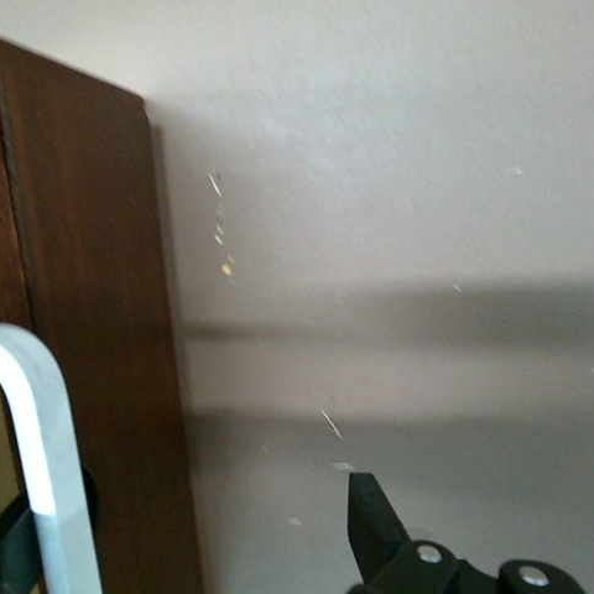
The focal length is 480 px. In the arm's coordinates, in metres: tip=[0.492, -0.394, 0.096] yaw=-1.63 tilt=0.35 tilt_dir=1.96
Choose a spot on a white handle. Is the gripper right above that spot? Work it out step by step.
White handle: pixel (8, 352)
Spot straight below the gripper: (281, 370)
Error right in the picture ≈ -0.032 m
Error up in the picture ≈ 0.061 m
Picture right, in the arm's axes = (cos(yaw), sin(yaw)) = (cos(-1.63), sin(-1.63)) = (-0.059, -0.998)
Picture up, in the arm's axes = (-sin(yaw), cos(yaw)) = (0.998, -0.059)
Move = error right × picture right + error up × picture up = -0.032 × (-0.059, -0.998) + 0.061 × (0.998, -0.059) = (0.063, 0.028) m
Target = tip + move = (0.492, -0.394) + (0.063, 0.028) = (0.555, -0.366) m
Length of the move = √(0.063² + 0.028²) = 0.069 m
Lined up (within 0.02 m)? 0.069 ≥ 0.02, so no
